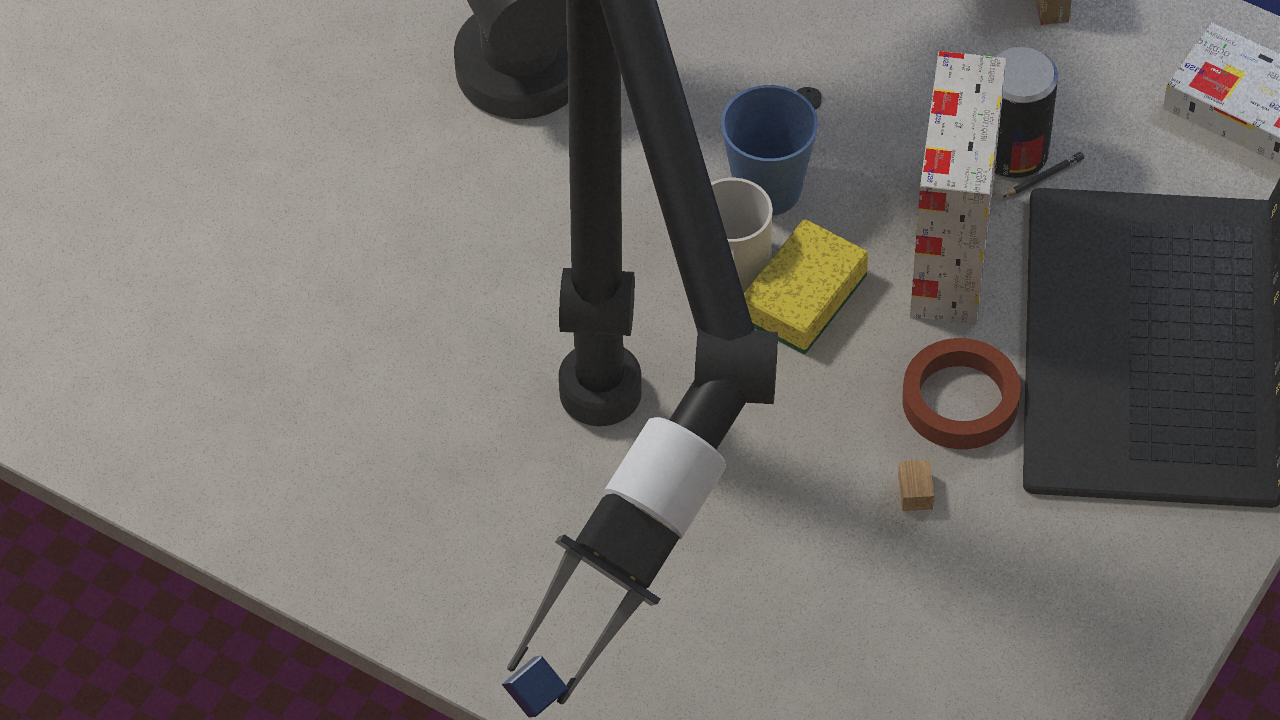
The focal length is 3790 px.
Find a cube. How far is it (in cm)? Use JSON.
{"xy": [535, 686], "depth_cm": 285.3}
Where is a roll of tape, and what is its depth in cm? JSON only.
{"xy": [956, 429], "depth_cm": 336.9}
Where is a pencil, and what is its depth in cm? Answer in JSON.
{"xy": [1045, 174], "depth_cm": 355.0}
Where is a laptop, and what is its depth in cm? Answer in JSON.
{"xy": [1153, 347], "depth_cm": 343.0}
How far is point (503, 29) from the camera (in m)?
3.495
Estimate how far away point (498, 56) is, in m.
3.574
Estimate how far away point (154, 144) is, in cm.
359.4
